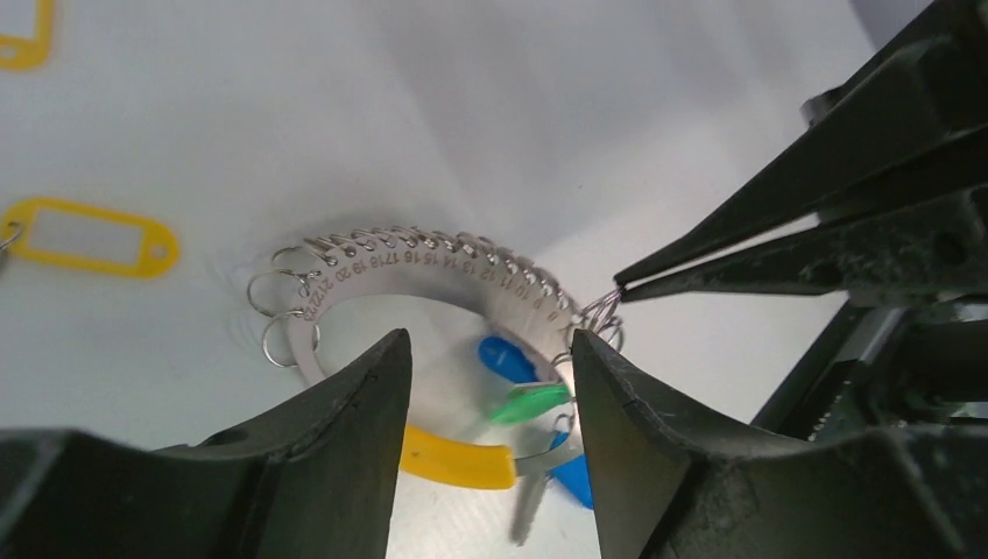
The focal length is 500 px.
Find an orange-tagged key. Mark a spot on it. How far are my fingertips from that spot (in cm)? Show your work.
Where the fingertips would meet: pixel (490, 342), depth ≈ 14.9 cm
Orange-tagged key: pixel (66, 233), depth ≈ 17.1 cm
Forward = object depth - fingertip depth = 17.1 - 14.9 = 2.2 cm
Right of the fingertips ≈ -14.6 cm
Down from the fingertips ≈ -3.5 cm
Straight-line distance = √(forward² + right² + down²) = √(2.2² + (-14.6)² + (-3.5)²) = 15.2 cm
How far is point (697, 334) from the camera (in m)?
0.31
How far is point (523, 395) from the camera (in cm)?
22.4
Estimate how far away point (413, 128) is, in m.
0.25
